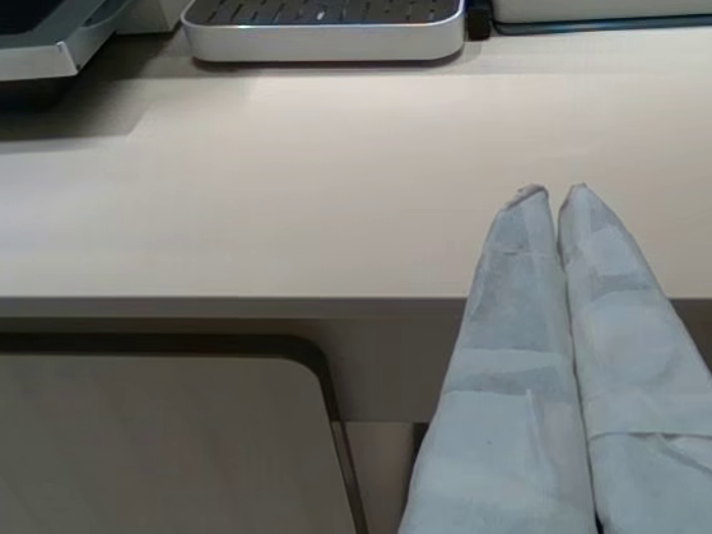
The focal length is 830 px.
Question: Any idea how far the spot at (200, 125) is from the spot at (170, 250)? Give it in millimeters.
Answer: Roughly 119 mm.

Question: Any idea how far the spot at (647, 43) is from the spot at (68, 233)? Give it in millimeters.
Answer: Roughly 380 mm.

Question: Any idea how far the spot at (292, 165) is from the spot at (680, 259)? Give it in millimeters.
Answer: Roughly 220 mm.

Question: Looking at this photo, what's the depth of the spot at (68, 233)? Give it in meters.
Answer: Roughly 0.453 m.

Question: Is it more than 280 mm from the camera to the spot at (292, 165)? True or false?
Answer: True.

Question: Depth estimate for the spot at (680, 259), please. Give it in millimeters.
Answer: Roughly 379 mm.

